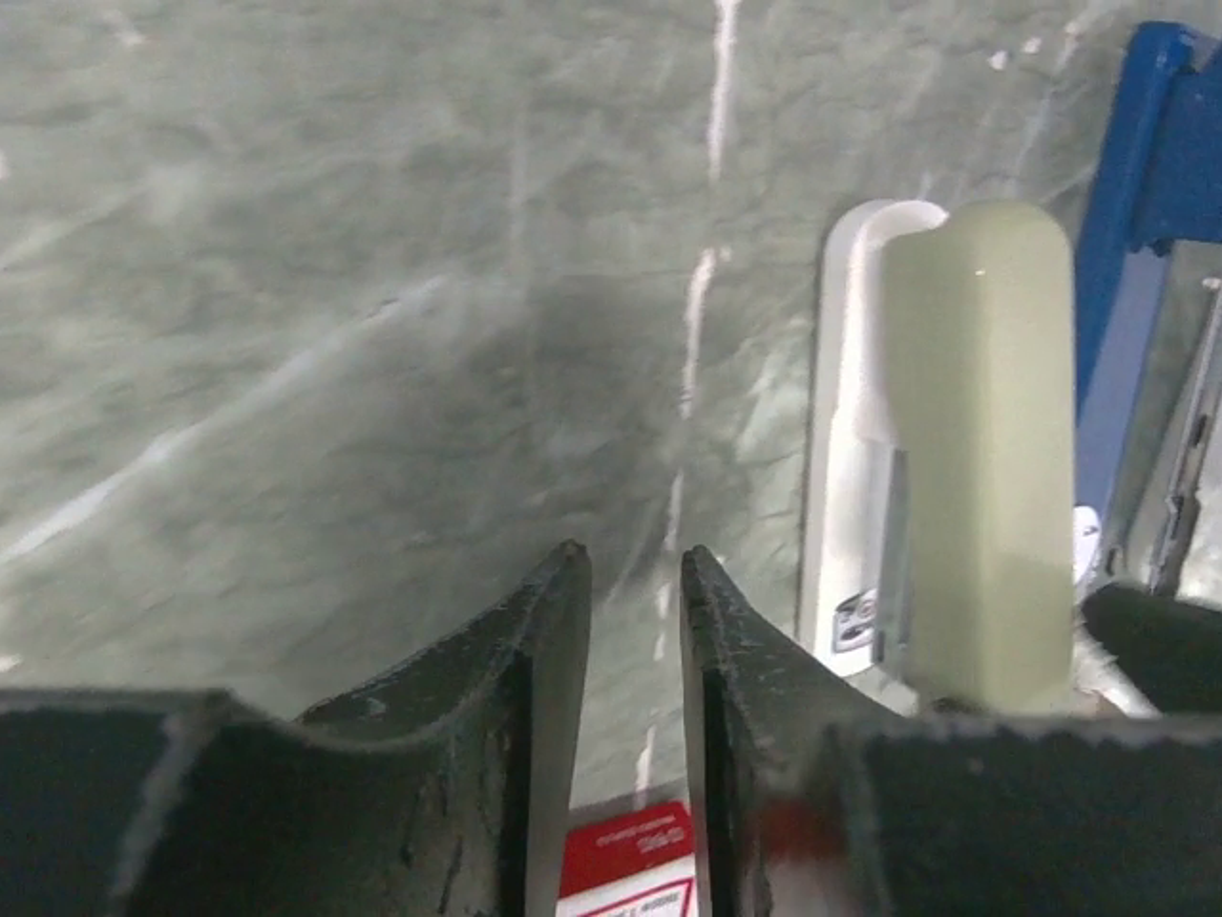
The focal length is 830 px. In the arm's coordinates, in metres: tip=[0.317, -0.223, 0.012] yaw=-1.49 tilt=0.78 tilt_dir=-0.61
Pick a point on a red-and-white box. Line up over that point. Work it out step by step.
Red-and-white box: at (631, 854)
Spot straight below the gripper: (610, 544)
Error right in the picture ≈ 0.001 m
Error up in the picture ≈ -0.067 m
Picture right, in the arm's axes = (cos(yaw), sin(yaw)) = (cos(-1.49), sin(-1.49)) = (0.081, -0.997)
Picture up, in the arm's axes = (-sin(yaw), cos(yaw)) = (0.997, 0.081)
Move = error right * picture right + error up * picture up = 0.001 * (0.081, -0.997) + (-0.067) * (0.997, 0.081) = (-0.067, -0.006) m
Target = tip + move = (0.317, -0.223) + (-0.067, -0.006) = (0.250, -0.229) m
Distance to move = sqrt((-0.067)^2 + (-0.006)^2) = 0.067 m
Lined up to begin with (within 0.02 m)? 0.067 >= 0.02, so no
